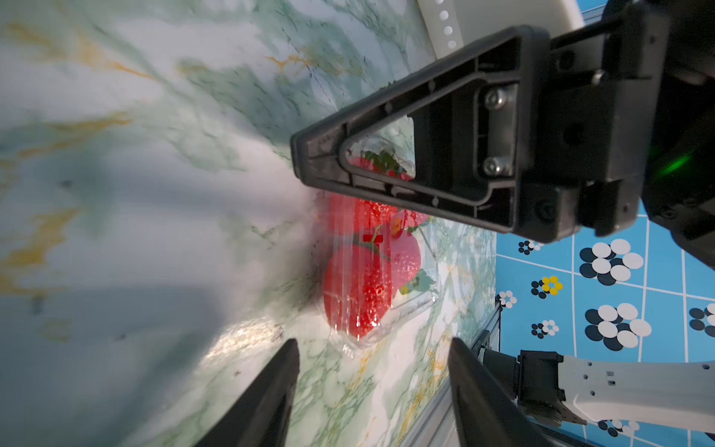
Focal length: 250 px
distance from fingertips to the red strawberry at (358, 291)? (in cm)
~3.4 centimetres
